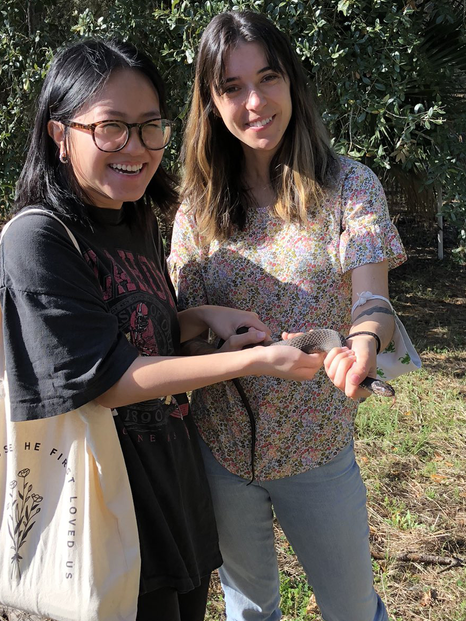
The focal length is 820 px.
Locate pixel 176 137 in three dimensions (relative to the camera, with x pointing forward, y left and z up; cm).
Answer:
(501, 34, 106)

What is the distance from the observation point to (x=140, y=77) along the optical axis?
170cm

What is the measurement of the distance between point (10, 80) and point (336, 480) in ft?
15.7

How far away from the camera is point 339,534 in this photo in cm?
209

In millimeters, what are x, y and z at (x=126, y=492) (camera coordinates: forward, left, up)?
(1587, 202, -345)

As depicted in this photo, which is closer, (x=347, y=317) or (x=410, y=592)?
(x=347, y=317)

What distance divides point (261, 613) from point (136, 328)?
92cm

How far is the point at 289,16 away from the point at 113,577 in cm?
385

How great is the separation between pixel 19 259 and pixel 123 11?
392 cm

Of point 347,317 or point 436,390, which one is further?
point 436,390

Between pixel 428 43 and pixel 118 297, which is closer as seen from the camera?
pixel 118 297

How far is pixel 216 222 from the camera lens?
81.0 inches

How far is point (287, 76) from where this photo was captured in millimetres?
1977

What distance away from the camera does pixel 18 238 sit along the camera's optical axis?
154 cm

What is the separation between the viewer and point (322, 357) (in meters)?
1.67

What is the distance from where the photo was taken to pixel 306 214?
1981 millimetres

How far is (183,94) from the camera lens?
5.35 meters

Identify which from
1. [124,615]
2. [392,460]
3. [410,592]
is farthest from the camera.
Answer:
[392,460]

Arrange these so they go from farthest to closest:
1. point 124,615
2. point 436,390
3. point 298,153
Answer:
point 436,390, point 298,153, point 124,615

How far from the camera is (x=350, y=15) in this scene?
475 cm

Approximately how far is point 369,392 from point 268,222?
0.54 m

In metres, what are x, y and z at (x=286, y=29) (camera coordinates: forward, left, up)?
(4.78, -0.31, 1.66)

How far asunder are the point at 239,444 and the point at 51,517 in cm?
58
